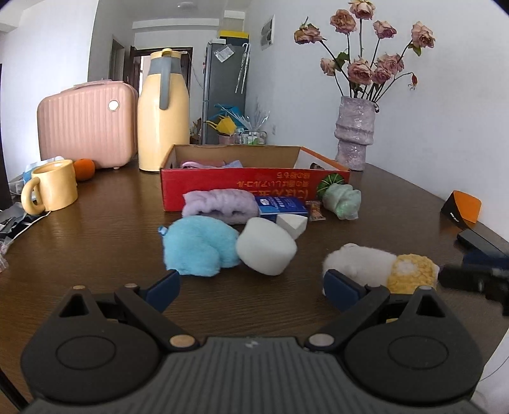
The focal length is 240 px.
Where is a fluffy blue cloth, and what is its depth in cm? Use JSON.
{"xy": [198, 245], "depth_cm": 23.2}
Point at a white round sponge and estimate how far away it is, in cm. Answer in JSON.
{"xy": [266, 247], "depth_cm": 22.9}
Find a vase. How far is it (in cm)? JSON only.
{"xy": [356, 119], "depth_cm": 65.6}
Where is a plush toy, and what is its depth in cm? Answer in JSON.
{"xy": [368, 266], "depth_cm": 19.0}
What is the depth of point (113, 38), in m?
2.30
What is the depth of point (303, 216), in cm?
34.3
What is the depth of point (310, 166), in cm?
54.7
